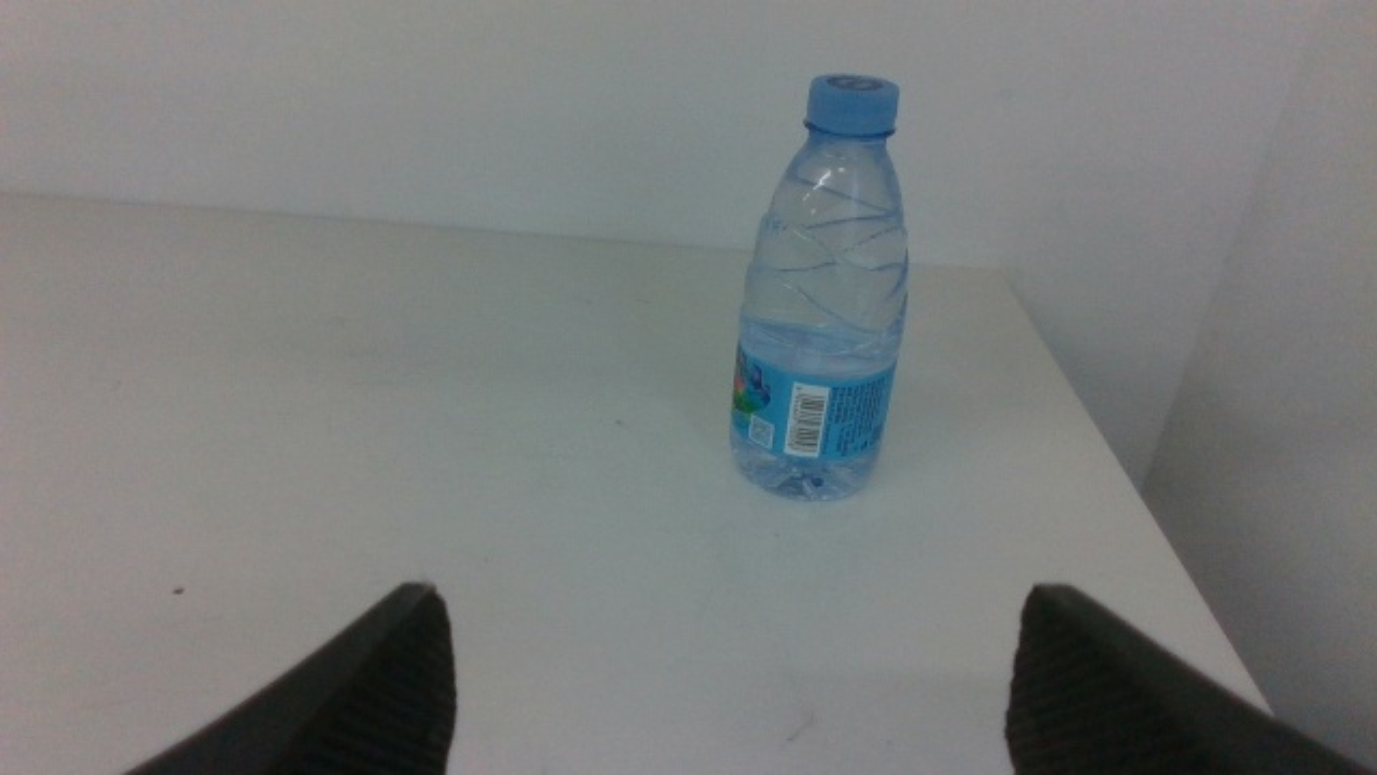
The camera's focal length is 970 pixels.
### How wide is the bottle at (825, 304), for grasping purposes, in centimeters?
6.3

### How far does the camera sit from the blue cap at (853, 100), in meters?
0.349

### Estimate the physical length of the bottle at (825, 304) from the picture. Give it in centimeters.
17.0

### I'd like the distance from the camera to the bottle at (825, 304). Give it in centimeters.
37.2

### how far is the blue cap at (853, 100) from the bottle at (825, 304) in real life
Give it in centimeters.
7.5

